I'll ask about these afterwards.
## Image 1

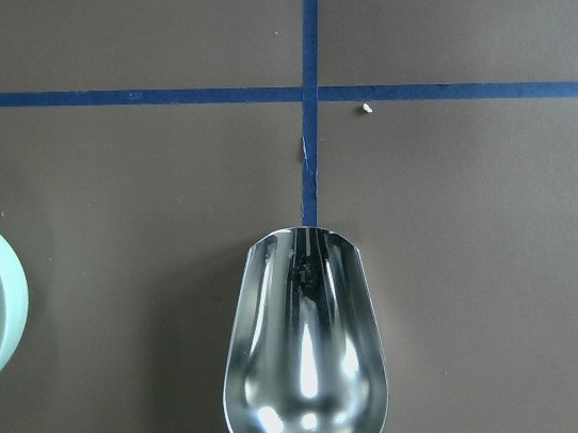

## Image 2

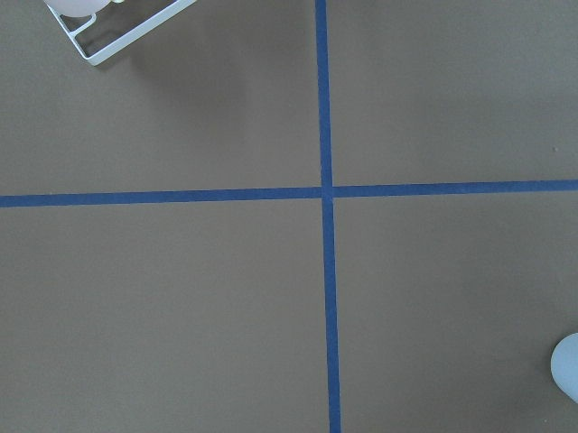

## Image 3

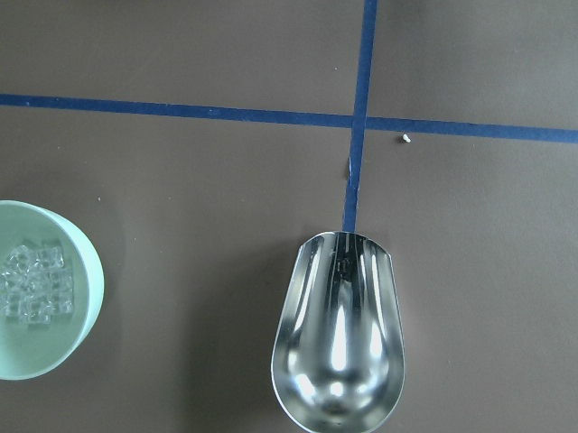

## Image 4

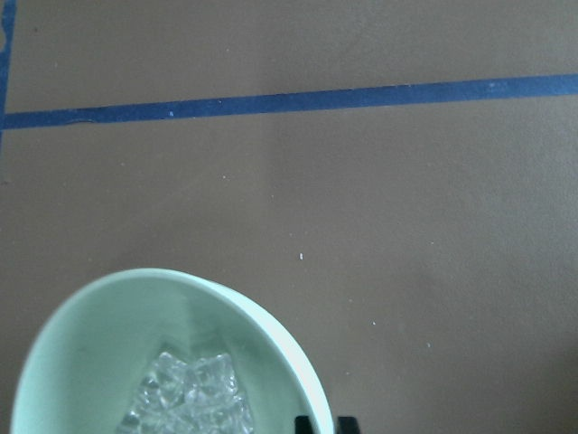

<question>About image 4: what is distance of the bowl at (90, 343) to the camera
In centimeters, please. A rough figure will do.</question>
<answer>Somewhere near 20 centimetres.</answer>
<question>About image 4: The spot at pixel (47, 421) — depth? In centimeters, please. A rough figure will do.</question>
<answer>Roughly 19 centimetres.</answer>
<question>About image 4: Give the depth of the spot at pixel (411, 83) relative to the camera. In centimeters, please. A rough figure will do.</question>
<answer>It's 21 centimetres away.</answer>
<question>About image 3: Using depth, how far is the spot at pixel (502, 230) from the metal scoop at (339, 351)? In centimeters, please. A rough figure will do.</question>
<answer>About 16 centimetres.</answer>
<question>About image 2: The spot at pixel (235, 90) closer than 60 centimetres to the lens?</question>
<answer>yes</answer>
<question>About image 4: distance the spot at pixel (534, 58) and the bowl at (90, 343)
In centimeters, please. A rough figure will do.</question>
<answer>Approximately 25 centimetres.</answer>
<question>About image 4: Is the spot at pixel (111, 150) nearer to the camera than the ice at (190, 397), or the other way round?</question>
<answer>The ice at (190, 397) sits closer.</answer>
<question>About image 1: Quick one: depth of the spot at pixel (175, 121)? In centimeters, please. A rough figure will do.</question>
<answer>About 34 centimetres from the camera.</answer>
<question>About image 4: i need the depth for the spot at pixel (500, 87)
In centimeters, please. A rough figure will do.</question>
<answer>The depth is 20 centimetres.</answer>
